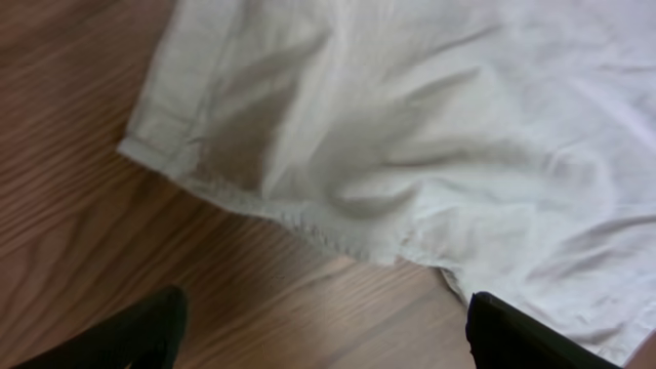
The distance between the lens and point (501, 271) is 27.6 cm.
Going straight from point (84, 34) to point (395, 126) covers 18.6 cm.
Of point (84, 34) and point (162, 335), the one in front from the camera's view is point (162, 335).
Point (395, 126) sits 22.5 cm from the camera.
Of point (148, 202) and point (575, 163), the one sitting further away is point (575, 163).
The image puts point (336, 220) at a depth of 23.5 cm.
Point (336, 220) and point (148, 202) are 12.2 cm apart.
